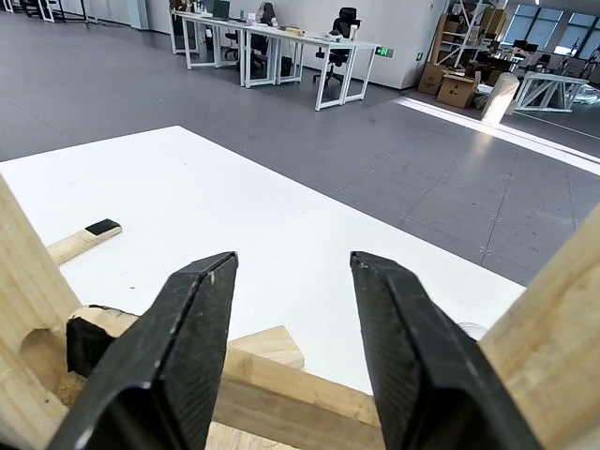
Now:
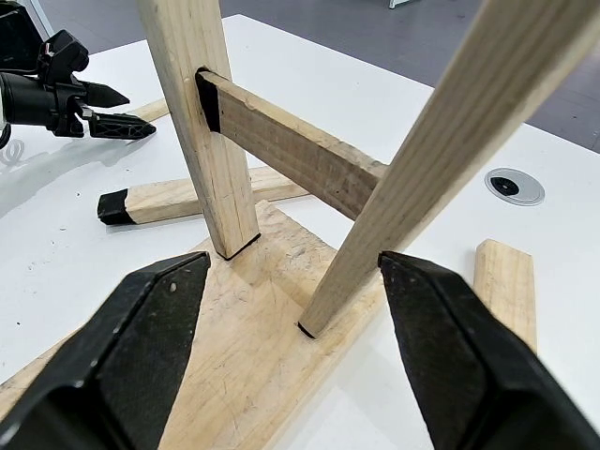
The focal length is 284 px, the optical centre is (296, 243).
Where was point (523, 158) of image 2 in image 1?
[480, 306]
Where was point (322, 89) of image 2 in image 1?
[268, 218]
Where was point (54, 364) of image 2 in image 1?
on the gripper
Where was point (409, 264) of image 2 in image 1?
on the gripper
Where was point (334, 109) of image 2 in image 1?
[283, 243]
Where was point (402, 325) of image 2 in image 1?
on the gripper
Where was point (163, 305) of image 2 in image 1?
on the gripper
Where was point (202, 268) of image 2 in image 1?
on the gripper
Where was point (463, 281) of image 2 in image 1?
on the gripper
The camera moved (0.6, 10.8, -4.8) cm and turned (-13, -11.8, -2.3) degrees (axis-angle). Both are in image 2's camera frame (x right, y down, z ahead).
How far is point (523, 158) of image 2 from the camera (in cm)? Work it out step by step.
Same point in image 1: (480, 306)
Lens distortion: small
Without the rotation = (480, 306) rotated by (13, 11.8, 2.3) degrees = (568, 255)
Parallax in y = 255 - 158 = 97 px
Pixels from centre = 255 - 243 = 12 px
Depth = (focal length × move down - pixels from centre × move ahead) / parallax = (284 × 10.8 - 12 × (-4.8)) / 97 = (3067.2 - (-57.6)) / 97 = 3124.8 / 97 = 32.2 cm
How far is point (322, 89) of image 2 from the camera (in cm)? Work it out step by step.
Same point in image 1: (268, 218)
Lens distortion: small
Without the rotation = (268, 218) rotated by (13, 11.8, 2.3) degrees = (329, 150)
Parallax in y = 150 - 89 = 61 px
Pixels from centre = 150 - 243 = -93 px
Depth = (focal length × move down - pixels from centre × move ahead) / parallax = (284 × 10.8 - (-93) × (-4.8)) / 61 = (3067.2 - 446.4) / 61 = 2620.8 / 61 = 43.0 cm
